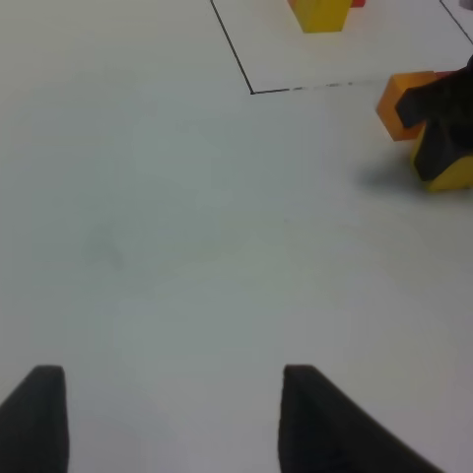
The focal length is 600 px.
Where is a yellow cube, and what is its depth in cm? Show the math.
Position in the image: (318, 15)
Edge pixels: (296, 16), (346, 16)
Apparent span = 346 − 296 = 50 px
Real span ≈ 5.1 cm
Distance = focal length × real span / apparent span = 600 × 5.1 / 50 = 61.2 cm
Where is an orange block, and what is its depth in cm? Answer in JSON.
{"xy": [388, 118], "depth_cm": 52.3}
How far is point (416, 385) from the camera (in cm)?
38.1
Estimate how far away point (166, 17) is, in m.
0.62
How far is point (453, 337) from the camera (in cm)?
40.5
